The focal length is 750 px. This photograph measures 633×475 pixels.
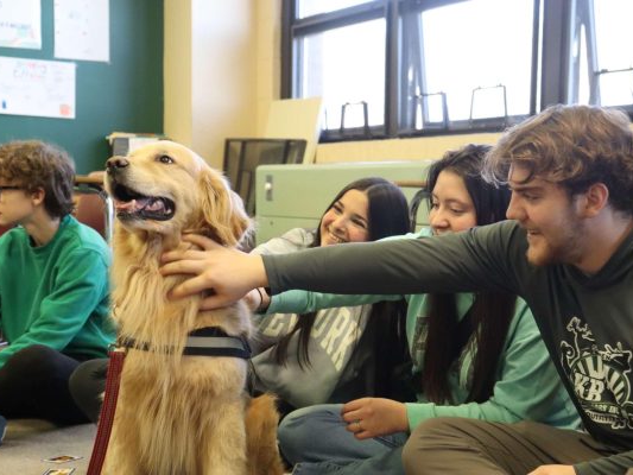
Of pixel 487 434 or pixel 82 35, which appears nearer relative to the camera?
pixel 487 434

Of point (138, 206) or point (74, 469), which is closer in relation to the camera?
point (138, 206)

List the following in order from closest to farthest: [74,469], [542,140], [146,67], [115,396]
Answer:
[542,140] → [115,396] → [74,469] → [146,67]

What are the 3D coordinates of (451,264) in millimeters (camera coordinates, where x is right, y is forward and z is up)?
(270, 1498, -53)

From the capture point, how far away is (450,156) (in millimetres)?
1859

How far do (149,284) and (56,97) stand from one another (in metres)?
4.41

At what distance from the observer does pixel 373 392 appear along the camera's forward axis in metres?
2.07

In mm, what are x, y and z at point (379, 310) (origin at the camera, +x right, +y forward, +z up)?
(173, 2067, -201)

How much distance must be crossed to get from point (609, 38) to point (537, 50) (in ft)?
1.25

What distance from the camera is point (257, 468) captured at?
181 centimetres

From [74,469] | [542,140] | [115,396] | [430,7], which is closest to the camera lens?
[542,140]

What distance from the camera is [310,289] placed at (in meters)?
1.53

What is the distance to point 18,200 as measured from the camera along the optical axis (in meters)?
2.54

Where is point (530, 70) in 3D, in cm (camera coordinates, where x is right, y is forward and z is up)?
(121, 426, 95)

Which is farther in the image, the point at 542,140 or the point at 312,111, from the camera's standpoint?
the point at 312,111

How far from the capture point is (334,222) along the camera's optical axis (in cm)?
211

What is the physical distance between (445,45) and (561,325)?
149 inches

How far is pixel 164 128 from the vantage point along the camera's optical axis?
20.1ft

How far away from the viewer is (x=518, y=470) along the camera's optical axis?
4.85 feet

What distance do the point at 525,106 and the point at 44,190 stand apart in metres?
2.81

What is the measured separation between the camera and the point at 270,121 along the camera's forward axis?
583 cm

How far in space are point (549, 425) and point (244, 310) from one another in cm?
71

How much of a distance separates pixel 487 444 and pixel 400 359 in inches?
24.4
